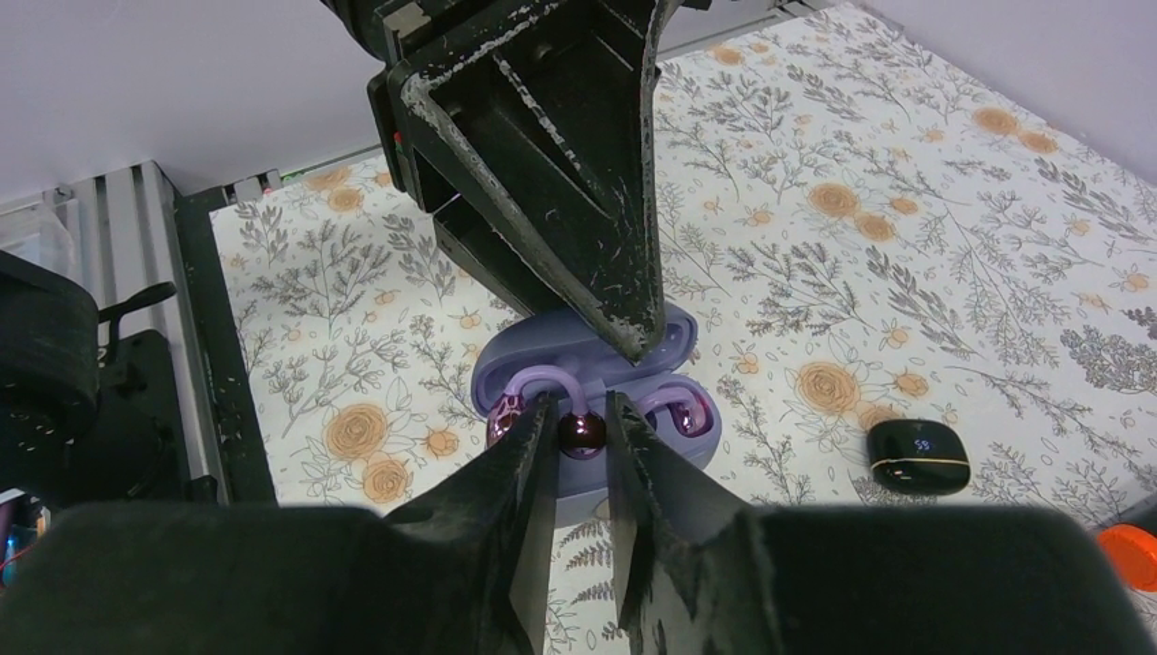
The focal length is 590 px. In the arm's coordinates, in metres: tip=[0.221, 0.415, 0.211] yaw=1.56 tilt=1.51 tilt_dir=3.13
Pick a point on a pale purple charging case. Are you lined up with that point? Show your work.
Pale purple charging case: pixel (673, 347)
Spot straight below the gripper: (594, 597)
Offset right in the image ~ 0.025 m
Offset up in the image ~ 0.017 m
Image right, in the arm's axes = (cos(yaw), sin(yaw)) = (cos(1.56), sin(1.56)) = (0.011, 1.000)
Image up, in the arm's axes = (-sin(yaw), cos(yaw)) = (-1.000, 0.011)
Move = offset right * image right + offset up * image up = 0.025 * (0.011, 1.000) + 0.017 * (-1.000, 0.011) = (-0.017, 0.025) m
Goal = tip + move = (0.221, 0.415) + (-0.017, 0.025) = (0.204, 0.440) m
Distance to move = sqrt((-0.017)**2 + 0.025**2) = 0.030 m
Lined up (within 0.02 m)? 0.030 >= 0.02, so no
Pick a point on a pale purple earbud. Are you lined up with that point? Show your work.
Pale purple earbud: pixel (580, 434)
Spot straight below the gripper: (594, 597)
Offset right in the image ~ 0.000 m
Offset up in the image ~ -0.007 m, after correcting for the viewing angle (in raw pixels, the point is above the landing spot)
Image right, in the arm's axes = (cos(yaw), sin(yaw)) = (cos(1.56), sin(1.56)) = (0.011, 1.000)
Image up, in the arm's axes = (-sin(yaw), cos(yaw)) = (-1.000, 0.011)
Move = offset right * image right + offset up * image up = 0.000 * (0.011, 1.000) + (-0.007) * (-1.000, 0.011) = (0.007, 0.000) m
Goal = tip + move = (0.221, 0.415) + (0.007, 0.000) = (0.228, 0.415) m
Distance to move = sqrt(0.007**2 + 0.000**2) = 0.007 m
Lined up (within 0.02 m)? 0.007 < 0.02, so yes
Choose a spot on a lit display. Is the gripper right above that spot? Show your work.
Lit display: pixel (921, 448)
Spot straight below the gripper: (594, 597)
Offset right in the image ~ 0.188 m
Offset up in the image ~ 0.072 m
Image right, in the arm's axes = (cos(yaw), sin(yaw)) = (cos(1.56), sin(1.56)) = (0.011, 1.000)
Image up, in the arm's axes = (-sin(yaw), cos(yaw)) = (-1.000, 0.011)
Move = offset right * image right + offset up * image up = 0.188 * (0.011, 1.000) + 0.072 * (-1.000, 0.011) = (-0.070, 0.189) m
Goal = tip + move = (0.221, 0.415) + (-0.070, 0.189) = (0.151, 0.604) m
Distance to move = sqrt((-0.070)**2 + 0.189**2) = 0.202 m
Lined up (within 0.02 m)? 0.202 >= 0.02, so no
